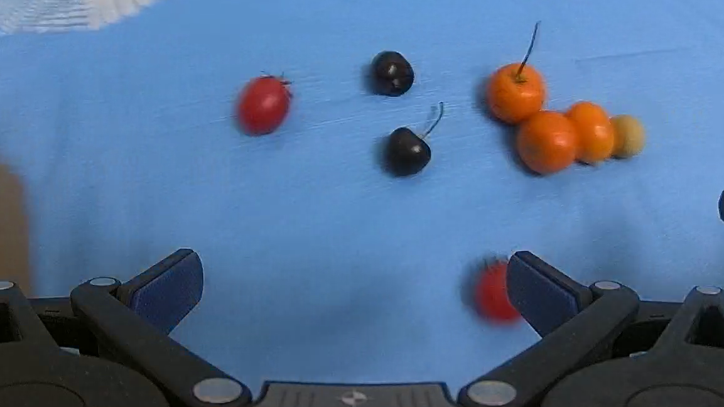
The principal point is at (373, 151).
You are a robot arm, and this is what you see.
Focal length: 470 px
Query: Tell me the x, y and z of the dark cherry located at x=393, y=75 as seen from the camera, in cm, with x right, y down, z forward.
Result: [2.1, -4.0, 27.5]
